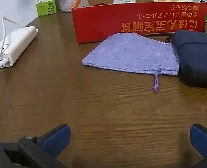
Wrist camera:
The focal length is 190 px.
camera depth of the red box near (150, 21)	32.2 cm.
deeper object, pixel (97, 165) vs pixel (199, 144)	Pixel (97, 165).
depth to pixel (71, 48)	34.1 cm.
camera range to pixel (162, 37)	33.7 cm.
